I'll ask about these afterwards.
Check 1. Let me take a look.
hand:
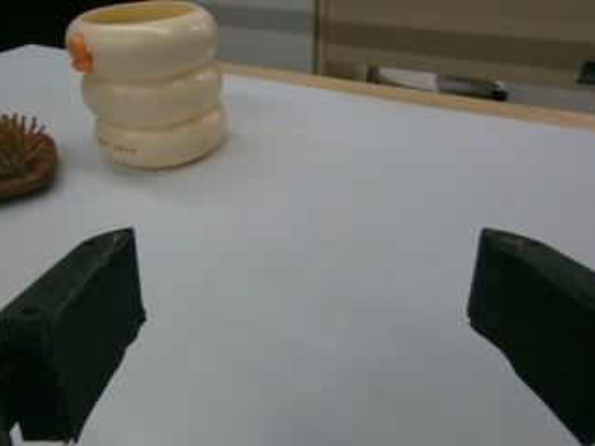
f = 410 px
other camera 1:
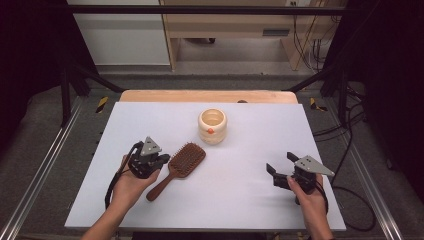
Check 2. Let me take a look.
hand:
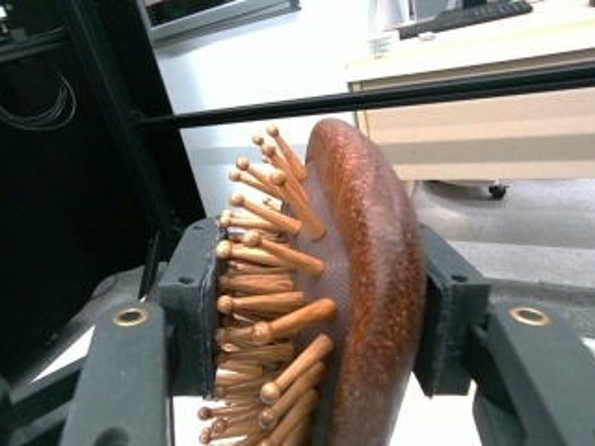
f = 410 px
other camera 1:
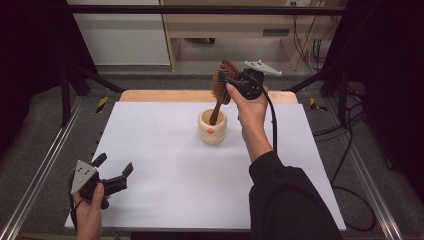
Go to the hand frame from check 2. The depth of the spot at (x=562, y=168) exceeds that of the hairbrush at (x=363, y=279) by 1119 millimetres.
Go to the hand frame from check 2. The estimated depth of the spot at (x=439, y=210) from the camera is 1788 millimetres.
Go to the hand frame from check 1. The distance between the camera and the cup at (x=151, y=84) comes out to 255 millimetres.
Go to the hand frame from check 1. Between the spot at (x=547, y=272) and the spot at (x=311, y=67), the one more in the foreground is the spot at (x=547, y=272).
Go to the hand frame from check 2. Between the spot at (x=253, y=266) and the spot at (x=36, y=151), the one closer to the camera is the spot at (x=253, y=266).
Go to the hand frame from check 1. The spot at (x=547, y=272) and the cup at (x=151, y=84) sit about 245 millimetres from each other.
